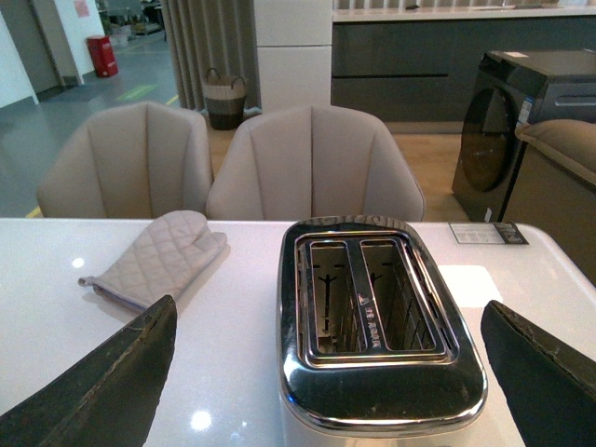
Could you figure out which of the surface at column 431, row 318 and the surface at column 100, row 165 is farther away? Answer: the surface at column 100, row 165
Could you figure out which of the surface at column 552, row 343 and the surface at column 411, row 194 is farther away? Answer: the surface at column 411, row 194
Is the camera more than 87cm away from the surface at column 488, row 282? Answer yes or no. Answer: no
